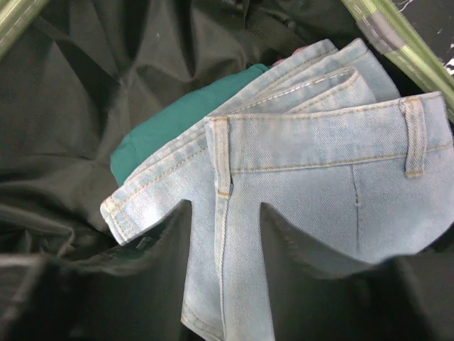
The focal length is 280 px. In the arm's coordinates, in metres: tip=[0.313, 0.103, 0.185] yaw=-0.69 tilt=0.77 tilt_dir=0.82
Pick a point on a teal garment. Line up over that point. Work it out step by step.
Teal garment: pixel (170, 121)
Where the gripper would land: (224, 193)
Offset right in the picture: about -0.044 m
Offset up in the picture: about 0.055 m
Picture right, in the arm's axes = (cos(yaw), sin(yaw)) = (cos(-0.69), sin(-0.69)) = (0.771, -0.637)
Picture up, in the arm's axes = (-sin(yaw), cos(yaw)) = (0.637, 0.771)
Move = offset right * picture right + offset up * picture up = -0.044 * (0.771, -0.637) + 0.055 * (0.637, 0.771) = (0.001, 0.070) m
New position = tip + move = (0.313, 0.103) + (0.001, 0.070) = (0.314, 0.173) m
Distance to move = sqrt(0.001^2 + 0.070^2) = 0.070 m
Lined up to begin with (within 0.02 m)? 0.070 >= 0.02, so no
